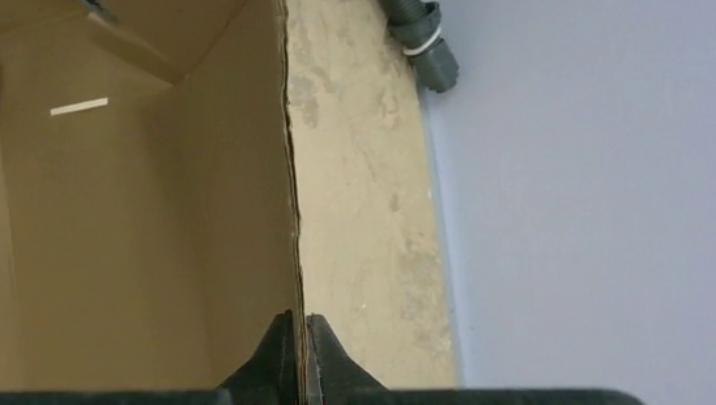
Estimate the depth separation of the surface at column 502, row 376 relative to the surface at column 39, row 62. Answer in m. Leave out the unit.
0.37
